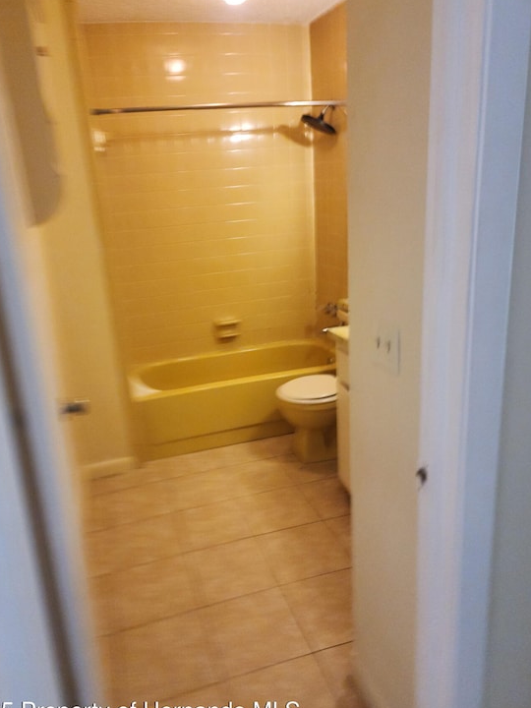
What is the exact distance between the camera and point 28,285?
758 millimetres

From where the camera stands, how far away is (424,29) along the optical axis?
89 cm

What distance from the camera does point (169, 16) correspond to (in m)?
2.96

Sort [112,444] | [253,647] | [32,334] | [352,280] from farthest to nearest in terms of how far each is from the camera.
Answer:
[112,444] > [253,647] > [352,280] > [32,334]

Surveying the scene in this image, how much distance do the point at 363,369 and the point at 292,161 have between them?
2622 mm

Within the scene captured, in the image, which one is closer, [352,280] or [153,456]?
[352,280]

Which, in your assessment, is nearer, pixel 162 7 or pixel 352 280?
pixel 352 280

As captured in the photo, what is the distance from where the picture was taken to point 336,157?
3.17m

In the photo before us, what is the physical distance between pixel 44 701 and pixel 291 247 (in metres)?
3.22

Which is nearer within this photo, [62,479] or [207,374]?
[62,479]

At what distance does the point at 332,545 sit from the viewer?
2.28m

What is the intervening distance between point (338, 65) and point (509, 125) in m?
2.59

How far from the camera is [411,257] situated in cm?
105

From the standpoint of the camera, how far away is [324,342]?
3747 millimetres

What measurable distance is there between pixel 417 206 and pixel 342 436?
151 centimetres

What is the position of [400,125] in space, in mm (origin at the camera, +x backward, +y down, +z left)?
(-1009, -477, -282)

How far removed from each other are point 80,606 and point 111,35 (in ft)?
10.8

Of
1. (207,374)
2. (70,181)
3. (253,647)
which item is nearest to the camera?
(253,647)

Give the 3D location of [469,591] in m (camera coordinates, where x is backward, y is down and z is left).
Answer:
(-1.05, 0.49, -0.42)

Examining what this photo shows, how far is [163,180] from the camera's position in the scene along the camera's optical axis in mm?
3307

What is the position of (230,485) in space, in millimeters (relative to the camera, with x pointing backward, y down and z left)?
(-2773, 726, 195)

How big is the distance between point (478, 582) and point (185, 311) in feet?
9.30

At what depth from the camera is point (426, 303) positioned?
3.13ft
